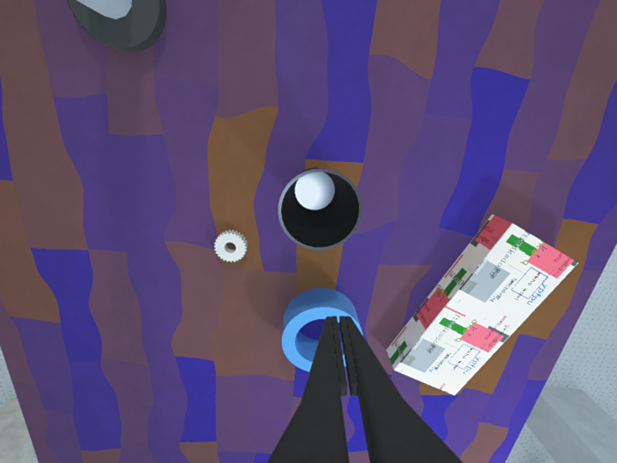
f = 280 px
Query: What is the direct line distance between the gear near (227, 251) and the box near (477, 305)?
Options: 674 millimeters | 347 millimeters
Result: 347 millimeters
Query: Is the cup near (320, 208) more than 760 millimeters from where the picture was taken?
Options: Yes | No
Result: No
Query: what depth is the box near (477, 305) at
Options: 805 millimeters | 90 millimeters | 387 millimeters | 186 millimeters
Result: 387 millimeters
